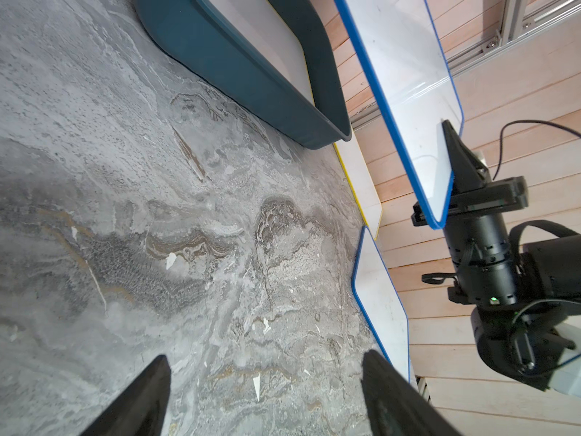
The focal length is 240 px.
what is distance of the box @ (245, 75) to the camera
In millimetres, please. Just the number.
250
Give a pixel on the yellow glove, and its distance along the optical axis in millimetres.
not found
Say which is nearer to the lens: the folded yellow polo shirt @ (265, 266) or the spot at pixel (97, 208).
not in this picture
